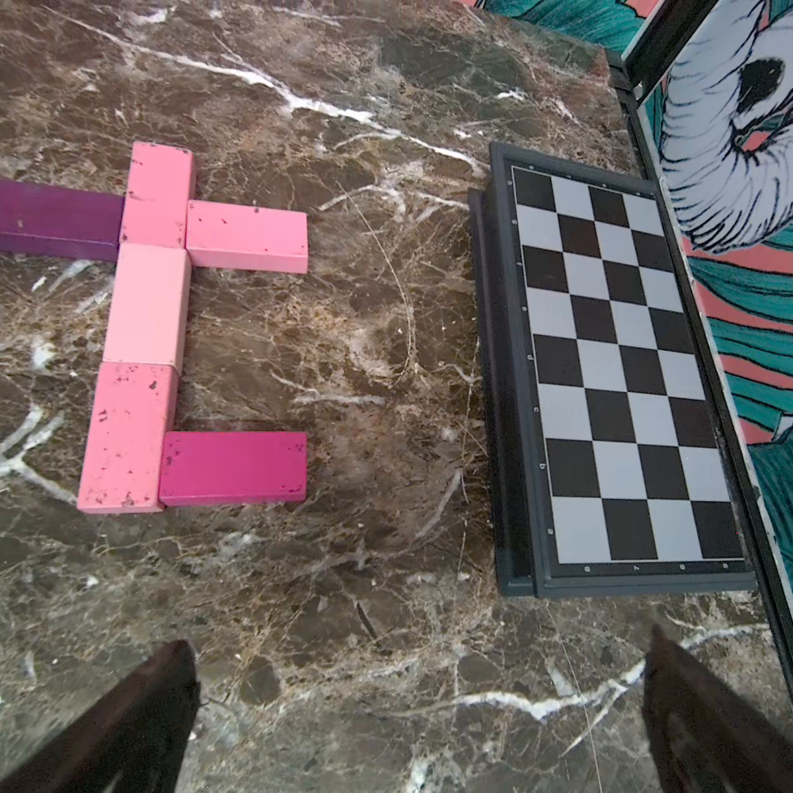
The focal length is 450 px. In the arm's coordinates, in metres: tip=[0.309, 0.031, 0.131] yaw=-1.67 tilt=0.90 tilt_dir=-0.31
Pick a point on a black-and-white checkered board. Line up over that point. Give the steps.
Black-and-white checkered board: pixel (612, 371)
Where the gripper would land: (349, 636)
Offset right in the image ≈ 0.133 m
Offset up in the image ≈ 0.126 m
Image right, in the arm's axes = (cos(yaw), sin(yaw)) = (cos(-1.67), sin(-1.67)) = (-0.099, -0.995)
Image up, in the arm's axes = (-sin(yaw), cos(yaw)) = (0.995, -0.099)
Move = offset right × image right + offset up × image up = 0.133 × (-0.099, -0.995) + 0.126 × (0.995, -0.099) = (0.112, -0.145) m
New position = tip + move = (0.309, 0.031) + (0.112, -0.145) = (0.421, -0.114) m
Distance to move = √(0.112² + (-0.145)²) = 0.183 m
Lined up already (within 0.02 m)? 0.183 ≥ 0.02, so no
